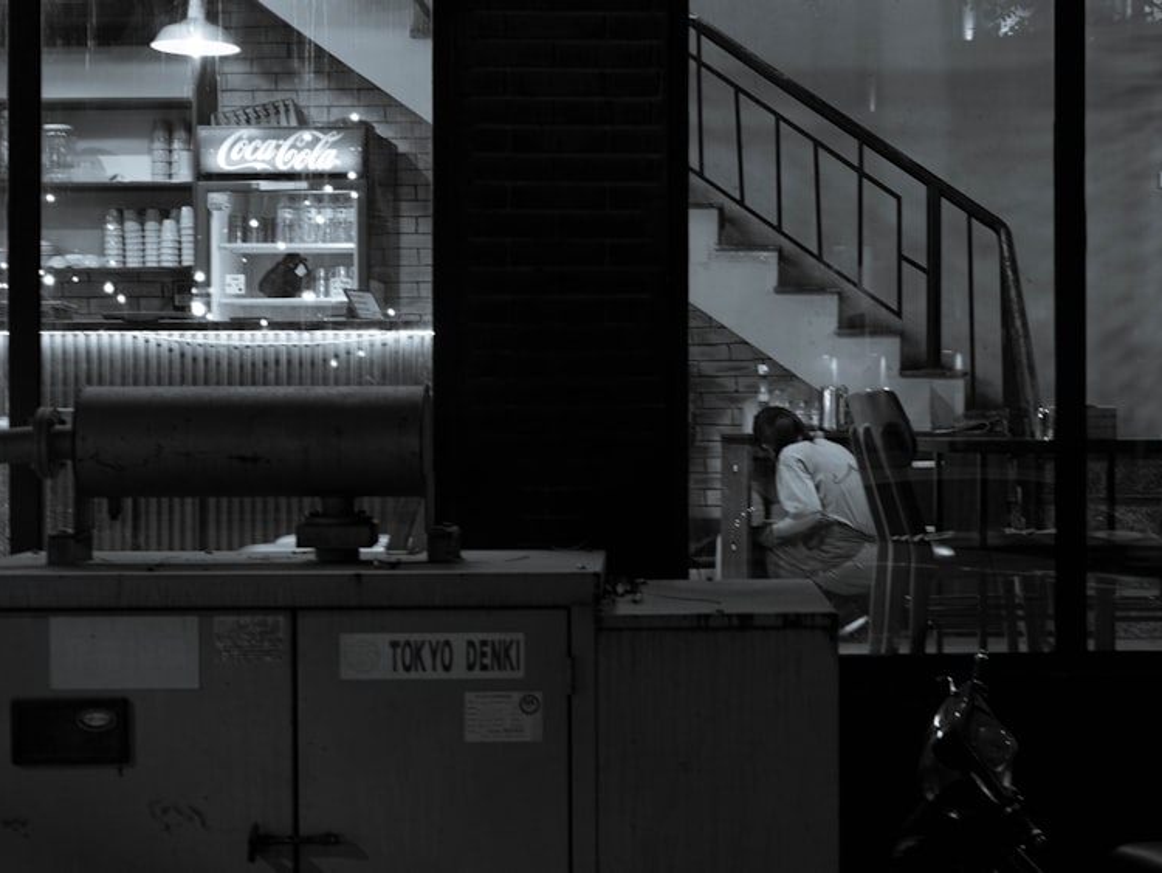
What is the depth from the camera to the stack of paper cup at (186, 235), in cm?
596.1
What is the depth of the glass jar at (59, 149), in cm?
509.8
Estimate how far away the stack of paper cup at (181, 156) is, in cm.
631.6
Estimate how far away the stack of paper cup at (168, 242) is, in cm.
606.6
